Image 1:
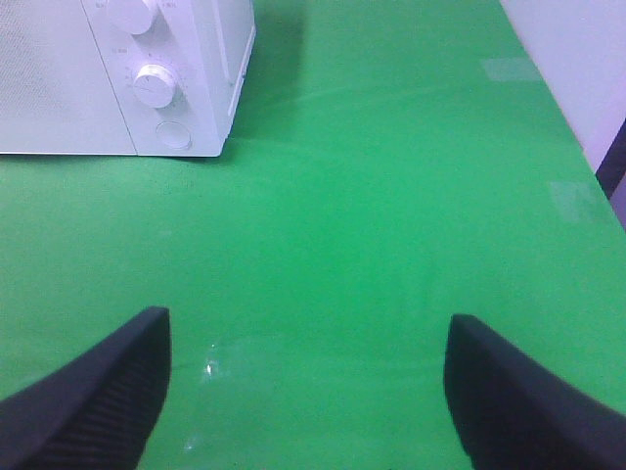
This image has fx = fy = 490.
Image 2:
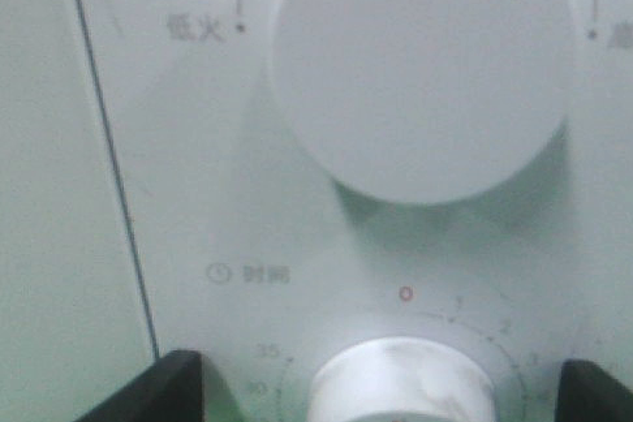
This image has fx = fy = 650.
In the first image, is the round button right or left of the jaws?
left
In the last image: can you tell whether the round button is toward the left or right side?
right
